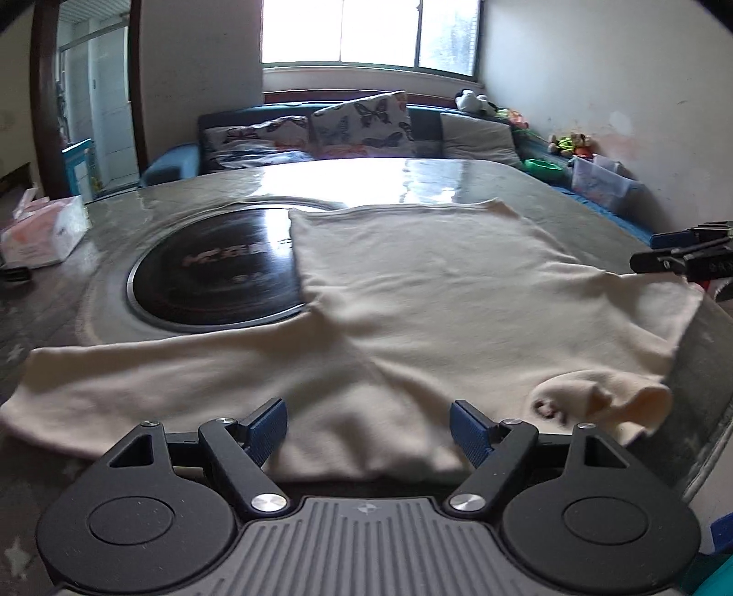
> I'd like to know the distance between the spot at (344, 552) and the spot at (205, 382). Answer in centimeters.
15.2
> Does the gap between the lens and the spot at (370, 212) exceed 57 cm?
no
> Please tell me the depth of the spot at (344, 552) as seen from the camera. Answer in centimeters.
4.8
